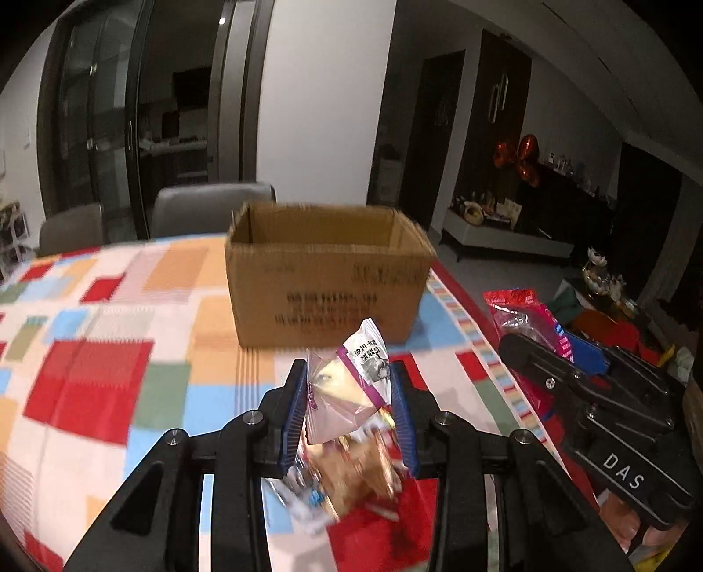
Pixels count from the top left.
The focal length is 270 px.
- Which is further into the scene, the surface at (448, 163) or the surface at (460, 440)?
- The surface at (448, 163)
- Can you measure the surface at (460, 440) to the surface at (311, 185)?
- 4.6 feet
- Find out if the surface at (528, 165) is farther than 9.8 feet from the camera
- No
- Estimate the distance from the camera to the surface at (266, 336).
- 1.1 feet
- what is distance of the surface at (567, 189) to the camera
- 7.3 feet
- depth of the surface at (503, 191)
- 7.4 feet
